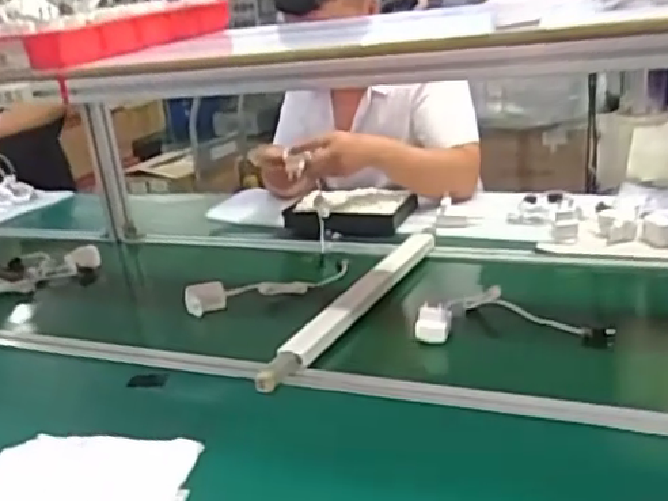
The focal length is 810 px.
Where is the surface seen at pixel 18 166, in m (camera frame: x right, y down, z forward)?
(-0.833, -0.222, 2.113)

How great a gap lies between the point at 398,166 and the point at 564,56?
815 millimetres

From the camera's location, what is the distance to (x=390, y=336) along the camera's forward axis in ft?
3.745

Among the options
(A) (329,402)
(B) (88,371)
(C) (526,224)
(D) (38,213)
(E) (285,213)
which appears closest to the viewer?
(A) (329,402)

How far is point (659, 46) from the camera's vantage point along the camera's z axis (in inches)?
28.17

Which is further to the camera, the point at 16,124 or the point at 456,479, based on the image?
the point at 16,124

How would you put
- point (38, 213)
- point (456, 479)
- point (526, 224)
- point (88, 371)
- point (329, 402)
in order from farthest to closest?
point (38, 213) → point (526, 224) → point (88, 371) → point (329, 402) → point (456, 479)

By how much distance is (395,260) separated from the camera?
1.263 metres

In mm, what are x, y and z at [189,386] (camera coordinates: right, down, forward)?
(-185, 173, 1026)

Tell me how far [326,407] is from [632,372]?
70.9cm

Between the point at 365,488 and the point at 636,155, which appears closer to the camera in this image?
the point at 365,488

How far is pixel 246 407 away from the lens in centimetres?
93.6

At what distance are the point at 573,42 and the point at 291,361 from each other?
500 millimetres

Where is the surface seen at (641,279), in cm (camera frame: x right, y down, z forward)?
(43.7, 4.1, 116.8)

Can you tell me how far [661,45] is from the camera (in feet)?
2.345

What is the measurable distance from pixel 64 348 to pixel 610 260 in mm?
819

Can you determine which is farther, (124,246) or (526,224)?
(124,246)

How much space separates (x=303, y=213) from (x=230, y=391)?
59.0 cm

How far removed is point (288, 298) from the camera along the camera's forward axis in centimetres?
124.3

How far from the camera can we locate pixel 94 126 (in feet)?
4.946

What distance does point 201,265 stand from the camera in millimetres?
1521

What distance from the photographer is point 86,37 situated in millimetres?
1068

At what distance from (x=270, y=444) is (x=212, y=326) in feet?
1.336
